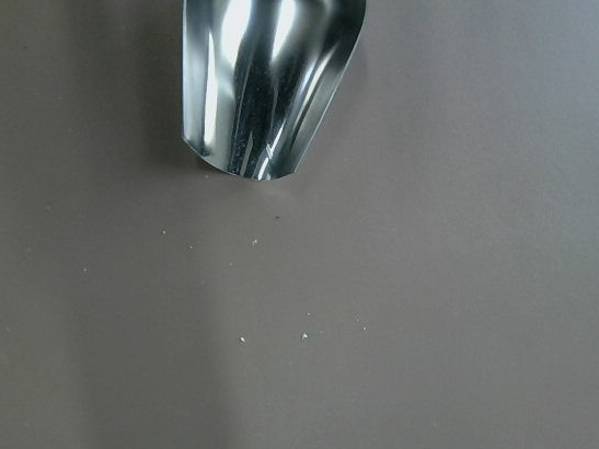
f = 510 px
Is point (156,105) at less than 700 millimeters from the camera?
Yes
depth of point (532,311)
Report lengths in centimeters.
31.8
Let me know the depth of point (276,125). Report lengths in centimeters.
29.1
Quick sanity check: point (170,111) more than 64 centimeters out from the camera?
No
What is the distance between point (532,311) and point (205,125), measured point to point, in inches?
9.2
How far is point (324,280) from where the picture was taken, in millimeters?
318
